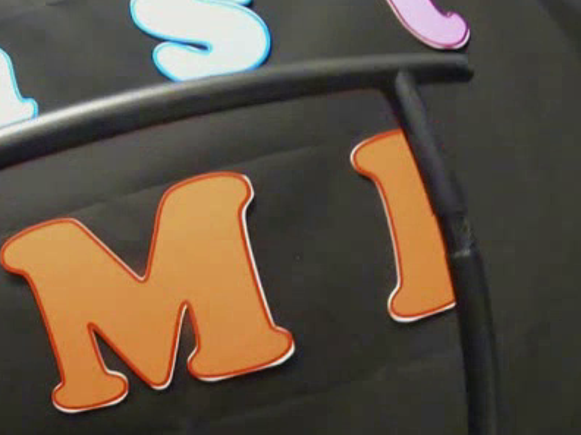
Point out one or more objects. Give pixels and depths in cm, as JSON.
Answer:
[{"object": "rail", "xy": [34, 138], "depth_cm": 15.9}]

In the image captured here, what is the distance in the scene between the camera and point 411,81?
0.247 m

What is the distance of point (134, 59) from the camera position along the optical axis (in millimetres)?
713

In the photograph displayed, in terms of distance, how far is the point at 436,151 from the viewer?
0.243 m

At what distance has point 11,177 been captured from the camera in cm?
62.3

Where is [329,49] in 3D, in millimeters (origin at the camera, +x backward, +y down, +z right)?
(-784, -334, 95)

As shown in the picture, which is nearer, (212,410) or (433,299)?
(212,410)

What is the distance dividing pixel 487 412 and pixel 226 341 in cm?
47.0

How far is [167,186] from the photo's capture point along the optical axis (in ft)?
2.208

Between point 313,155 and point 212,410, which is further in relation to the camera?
point 313,155

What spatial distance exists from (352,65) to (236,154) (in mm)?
493

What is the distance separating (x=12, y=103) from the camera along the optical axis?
660 millimetres

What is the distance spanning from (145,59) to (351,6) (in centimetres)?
41.2

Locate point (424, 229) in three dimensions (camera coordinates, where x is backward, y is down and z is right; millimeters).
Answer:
(-753, 12, 224)

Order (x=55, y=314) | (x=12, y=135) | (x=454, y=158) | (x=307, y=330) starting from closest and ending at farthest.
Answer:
(x=12, y=135) < (x=55, y=314) < (x=307, y=330) < (x=454, y=158)

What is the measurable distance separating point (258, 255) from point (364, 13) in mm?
568

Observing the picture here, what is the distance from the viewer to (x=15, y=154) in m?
0.156

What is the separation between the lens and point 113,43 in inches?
28.04
